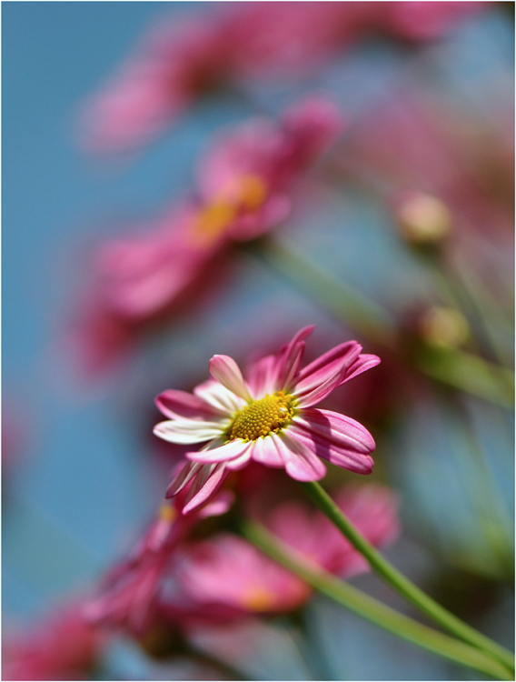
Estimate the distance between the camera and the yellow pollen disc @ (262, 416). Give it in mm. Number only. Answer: 170
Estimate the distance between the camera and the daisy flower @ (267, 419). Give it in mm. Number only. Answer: 169
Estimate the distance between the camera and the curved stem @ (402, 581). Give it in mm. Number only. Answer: 165
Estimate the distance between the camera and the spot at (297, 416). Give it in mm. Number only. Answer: 170
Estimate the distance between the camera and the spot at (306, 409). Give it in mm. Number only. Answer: 171
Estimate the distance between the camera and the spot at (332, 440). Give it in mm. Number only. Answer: 162
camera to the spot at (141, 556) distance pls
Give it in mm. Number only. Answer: 188
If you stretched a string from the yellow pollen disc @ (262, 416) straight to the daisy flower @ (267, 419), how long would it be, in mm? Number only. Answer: 1
